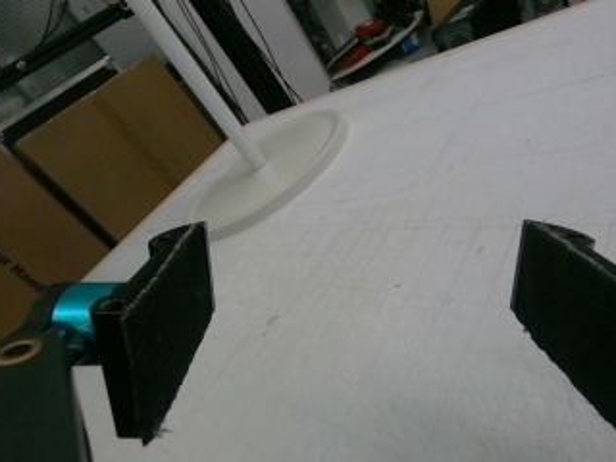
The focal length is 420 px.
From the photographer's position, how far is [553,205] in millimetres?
197

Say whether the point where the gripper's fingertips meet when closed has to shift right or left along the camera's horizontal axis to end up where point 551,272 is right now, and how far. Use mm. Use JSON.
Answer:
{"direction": "right", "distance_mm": 39}

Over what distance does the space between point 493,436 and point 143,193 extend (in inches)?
79.86

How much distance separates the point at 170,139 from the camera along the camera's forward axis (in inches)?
81.22

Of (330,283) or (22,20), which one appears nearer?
(330,283)

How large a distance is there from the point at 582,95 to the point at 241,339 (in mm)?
258

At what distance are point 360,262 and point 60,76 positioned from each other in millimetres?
2585

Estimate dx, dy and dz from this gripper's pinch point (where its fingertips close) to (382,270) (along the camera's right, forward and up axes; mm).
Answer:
(30, 122, -16)

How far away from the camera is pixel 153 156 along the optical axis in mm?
2006

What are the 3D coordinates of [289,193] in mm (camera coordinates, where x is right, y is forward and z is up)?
(-16, 379, 34)

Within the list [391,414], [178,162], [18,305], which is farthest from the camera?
[178,162]

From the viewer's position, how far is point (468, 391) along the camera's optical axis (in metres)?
0.153

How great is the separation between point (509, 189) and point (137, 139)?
1.995 metres

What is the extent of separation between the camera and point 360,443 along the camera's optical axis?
16.3 cm

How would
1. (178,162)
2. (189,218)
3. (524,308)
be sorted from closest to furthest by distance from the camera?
(524,308) → (189,218) → (178,162)

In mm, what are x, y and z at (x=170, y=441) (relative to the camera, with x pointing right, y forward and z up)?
(-75, 228, -114)

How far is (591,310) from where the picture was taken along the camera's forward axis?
7.3cm

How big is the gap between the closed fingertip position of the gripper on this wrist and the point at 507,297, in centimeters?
9.8

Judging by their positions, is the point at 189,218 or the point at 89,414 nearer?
the point at 89,414

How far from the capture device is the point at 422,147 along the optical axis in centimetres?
31.5

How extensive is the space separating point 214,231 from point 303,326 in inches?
7.71

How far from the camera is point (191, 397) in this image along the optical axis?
24.6 centimetres

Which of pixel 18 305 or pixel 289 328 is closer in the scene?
pixel 289 328

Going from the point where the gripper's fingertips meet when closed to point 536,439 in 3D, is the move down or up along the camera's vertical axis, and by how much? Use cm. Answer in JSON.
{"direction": "down", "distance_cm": 5.9}

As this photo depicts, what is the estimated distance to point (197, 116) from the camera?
2.157 metres

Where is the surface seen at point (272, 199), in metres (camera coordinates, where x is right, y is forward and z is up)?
(-0.032, 0.378, 0.029)

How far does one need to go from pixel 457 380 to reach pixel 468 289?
0.045 meters
